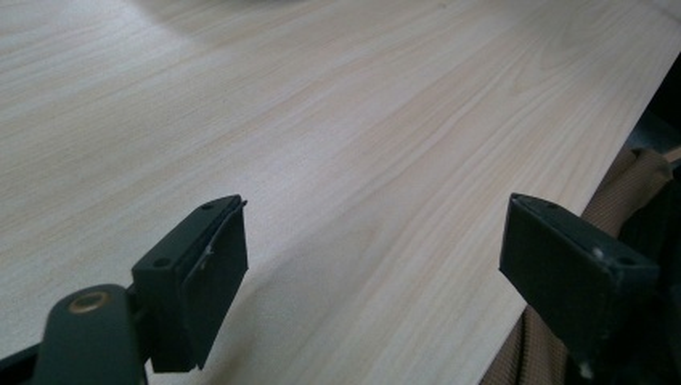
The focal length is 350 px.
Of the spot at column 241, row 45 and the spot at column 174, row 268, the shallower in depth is the spot at column 174, row 268.
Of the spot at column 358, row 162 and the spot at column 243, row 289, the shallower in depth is the spot at column 243, row 289.
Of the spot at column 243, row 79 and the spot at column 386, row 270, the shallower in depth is the spot at column 386, row 270.
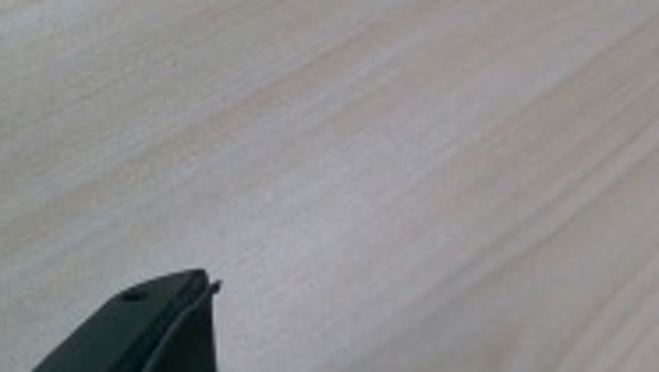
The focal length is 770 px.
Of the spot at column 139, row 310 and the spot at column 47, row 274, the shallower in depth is the spot at column 139, row 310.
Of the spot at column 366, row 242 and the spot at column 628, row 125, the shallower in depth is the spot at column 366, row 242.
